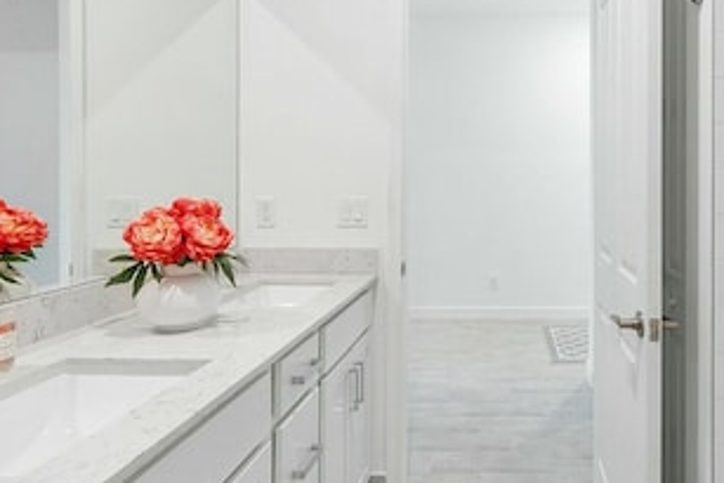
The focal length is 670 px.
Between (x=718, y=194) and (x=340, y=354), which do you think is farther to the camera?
(x=340, y=354)

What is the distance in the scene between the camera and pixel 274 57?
105 inches

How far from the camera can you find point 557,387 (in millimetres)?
3839

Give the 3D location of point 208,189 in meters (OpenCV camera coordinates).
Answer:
(-0.50, -0.19, 2.49)

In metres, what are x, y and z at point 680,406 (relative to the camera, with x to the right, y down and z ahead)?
(0.89, 0.46, 1.77)

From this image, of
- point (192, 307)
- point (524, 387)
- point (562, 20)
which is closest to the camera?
point (192, 307)

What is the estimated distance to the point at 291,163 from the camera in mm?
2682

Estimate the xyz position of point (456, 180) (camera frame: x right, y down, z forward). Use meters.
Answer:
(0.85, -0.54, 5.83)

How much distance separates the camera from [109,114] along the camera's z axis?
200 cm

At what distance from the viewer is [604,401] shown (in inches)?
81.4

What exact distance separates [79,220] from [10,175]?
0.26 meters

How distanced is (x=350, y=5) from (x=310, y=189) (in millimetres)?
717

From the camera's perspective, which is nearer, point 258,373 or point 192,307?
point 258,373

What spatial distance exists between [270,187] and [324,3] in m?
0.73

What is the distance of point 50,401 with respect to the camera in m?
1.44

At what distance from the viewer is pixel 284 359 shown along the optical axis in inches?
61.6

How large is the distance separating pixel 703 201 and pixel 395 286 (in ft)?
4.59

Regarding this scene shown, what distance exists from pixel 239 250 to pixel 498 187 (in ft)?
11.5

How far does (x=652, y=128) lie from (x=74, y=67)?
56.0 inches

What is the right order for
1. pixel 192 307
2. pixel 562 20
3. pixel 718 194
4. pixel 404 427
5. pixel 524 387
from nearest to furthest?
1. pixel 718 194
2. pixel 192 307
3. pixel 404 427
4. pixel 524 387
5. pixel 562 20

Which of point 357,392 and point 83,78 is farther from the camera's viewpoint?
point 357,392

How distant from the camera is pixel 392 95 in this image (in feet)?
8.42

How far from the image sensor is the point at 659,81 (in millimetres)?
1377
